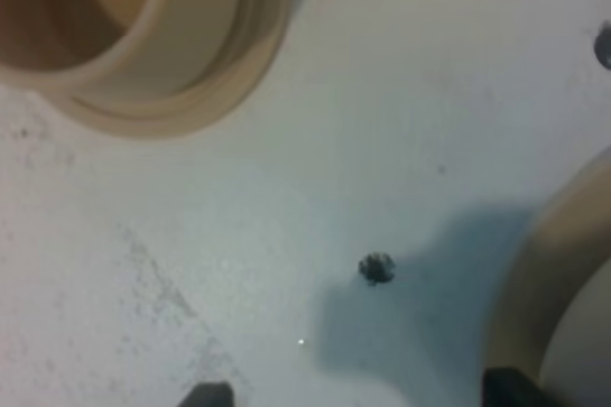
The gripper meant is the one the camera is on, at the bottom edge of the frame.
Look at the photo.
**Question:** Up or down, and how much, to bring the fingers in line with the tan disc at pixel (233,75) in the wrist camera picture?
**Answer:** Up: 47 mm

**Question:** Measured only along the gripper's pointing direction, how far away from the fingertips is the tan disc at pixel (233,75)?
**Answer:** 62 mm

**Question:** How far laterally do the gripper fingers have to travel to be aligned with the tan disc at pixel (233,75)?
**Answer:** Left: 23 mm

